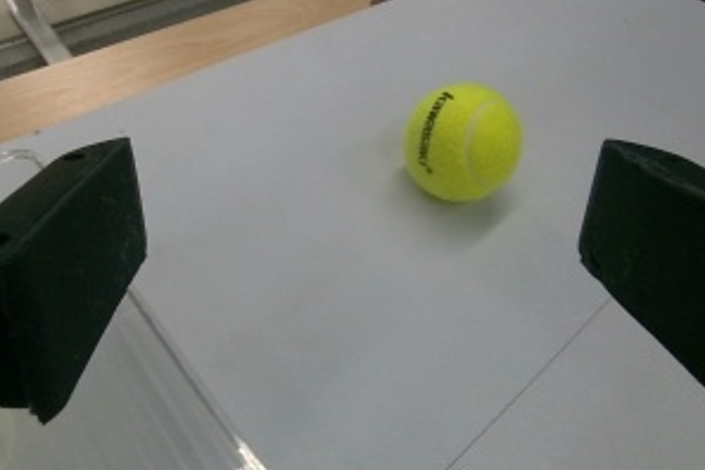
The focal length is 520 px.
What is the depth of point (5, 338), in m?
0.064
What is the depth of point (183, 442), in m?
0.202
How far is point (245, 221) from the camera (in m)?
0.284
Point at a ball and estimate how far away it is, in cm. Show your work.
Position in the image: (464, 143)
Endpoints: (404, 142), (521, 142)
Span in pixels = 521 - 404 = 117 px
True span ≈ 6.1 cm
Depth = focal length × true span / span in pixels = 520 × 6.1 / 117 = 27.1 cm
